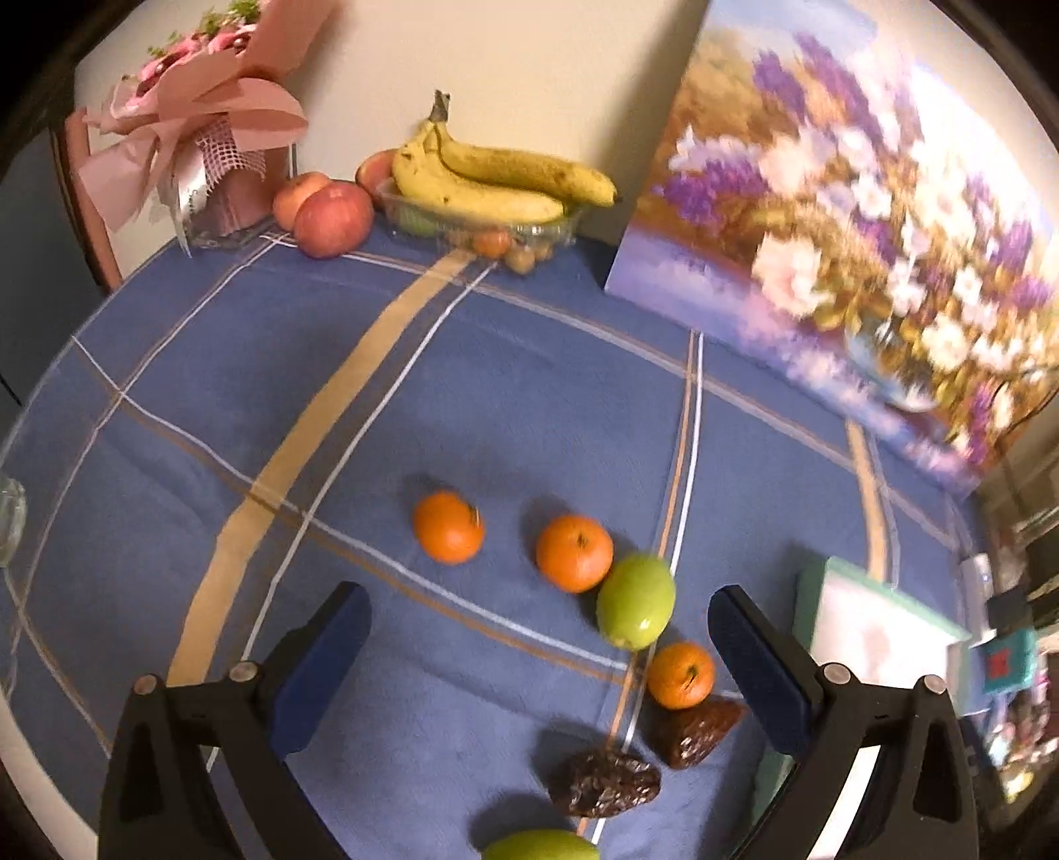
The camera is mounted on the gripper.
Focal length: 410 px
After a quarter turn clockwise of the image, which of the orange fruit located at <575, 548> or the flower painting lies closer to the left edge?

the orange fruit

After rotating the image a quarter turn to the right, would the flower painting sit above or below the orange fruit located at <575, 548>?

below

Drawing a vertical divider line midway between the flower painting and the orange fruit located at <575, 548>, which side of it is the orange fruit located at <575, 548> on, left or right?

left

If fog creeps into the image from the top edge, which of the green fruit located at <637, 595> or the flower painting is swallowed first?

the flower painting

